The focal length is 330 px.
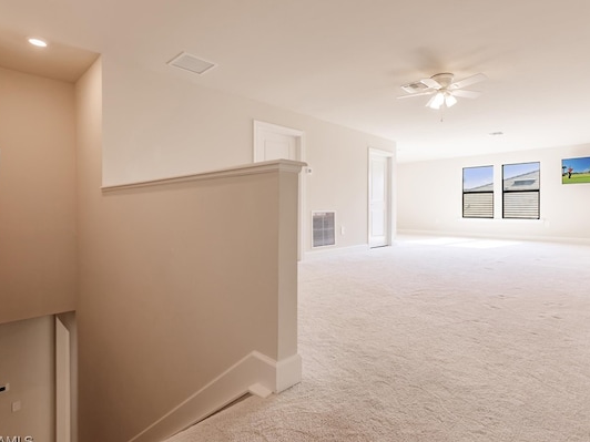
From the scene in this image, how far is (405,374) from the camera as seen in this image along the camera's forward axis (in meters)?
1.51

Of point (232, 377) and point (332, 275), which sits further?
point (332, 275)

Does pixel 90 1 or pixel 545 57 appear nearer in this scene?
pixel 90 1

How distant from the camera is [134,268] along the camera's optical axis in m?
2.55

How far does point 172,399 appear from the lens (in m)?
2.13

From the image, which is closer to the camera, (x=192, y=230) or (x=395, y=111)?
(x=192, y=230)

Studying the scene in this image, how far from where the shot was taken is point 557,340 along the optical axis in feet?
6.02

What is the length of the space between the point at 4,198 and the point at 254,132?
8.74ft

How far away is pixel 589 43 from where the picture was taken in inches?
103

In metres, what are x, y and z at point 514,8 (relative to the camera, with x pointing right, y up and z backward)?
(1.53, 1.49, -2.19)

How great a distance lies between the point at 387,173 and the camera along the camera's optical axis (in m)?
6.58

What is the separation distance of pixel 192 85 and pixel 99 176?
1.43 m

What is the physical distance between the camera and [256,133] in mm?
4352

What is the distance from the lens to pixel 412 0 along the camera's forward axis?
213 cm

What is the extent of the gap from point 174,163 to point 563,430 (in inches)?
141

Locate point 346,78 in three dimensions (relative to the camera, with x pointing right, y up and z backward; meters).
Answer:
(0.56, 1.54, -3.48)

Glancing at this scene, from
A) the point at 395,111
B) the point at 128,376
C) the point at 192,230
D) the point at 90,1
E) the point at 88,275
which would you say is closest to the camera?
the point at 192,230

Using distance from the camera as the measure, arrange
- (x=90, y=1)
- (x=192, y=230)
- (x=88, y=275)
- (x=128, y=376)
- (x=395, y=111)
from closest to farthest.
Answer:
(x=192, y=230)
(x=90, y=1)
(x=128, y=376)
(x=88, y=275)
(x=395, y=111)

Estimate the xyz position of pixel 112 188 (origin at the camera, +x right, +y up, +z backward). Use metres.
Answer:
(-1.51, 0.27, -2.79)

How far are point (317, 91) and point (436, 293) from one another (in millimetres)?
2628

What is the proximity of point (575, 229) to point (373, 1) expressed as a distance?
293 inches

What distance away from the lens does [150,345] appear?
2356 millimetres

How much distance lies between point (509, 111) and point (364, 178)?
2.40 metres
